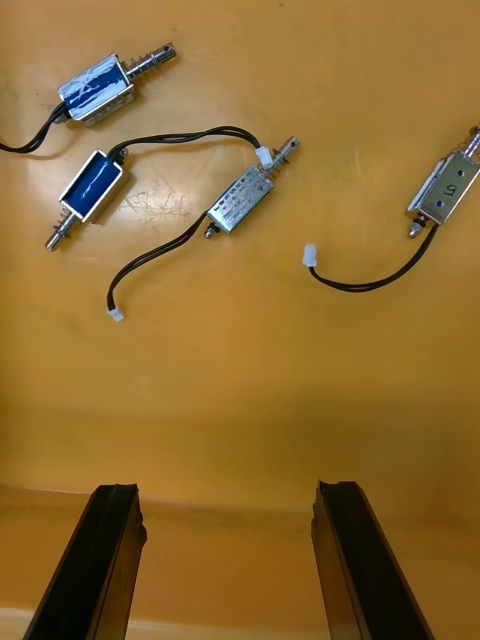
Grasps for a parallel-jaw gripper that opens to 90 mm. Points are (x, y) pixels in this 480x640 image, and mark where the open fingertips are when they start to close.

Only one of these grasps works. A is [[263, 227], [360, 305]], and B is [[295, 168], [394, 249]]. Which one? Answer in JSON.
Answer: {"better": "A", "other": "misses"}

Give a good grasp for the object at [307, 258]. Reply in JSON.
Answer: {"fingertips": [[292, 290], [342, 249]]}

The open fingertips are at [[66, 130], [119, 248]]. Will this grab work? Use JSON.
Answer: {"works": false, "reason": "blocked"}

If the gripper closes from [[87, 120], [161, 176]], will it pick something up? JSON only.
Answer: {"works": false, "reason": "blocked"}

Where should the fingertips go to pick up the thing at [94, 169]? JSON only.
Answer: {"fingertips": [[63, 167], [126, 220]]}

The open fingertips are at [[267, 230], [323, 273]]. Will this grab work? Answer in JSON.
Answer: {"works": false, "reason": "misses"}

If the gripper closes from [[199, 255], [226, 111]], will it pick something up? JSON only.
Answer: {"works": false, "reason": "slips"}

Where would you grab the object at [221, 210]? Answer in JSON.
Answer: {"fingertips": [[222, 155], [285, 208]]}

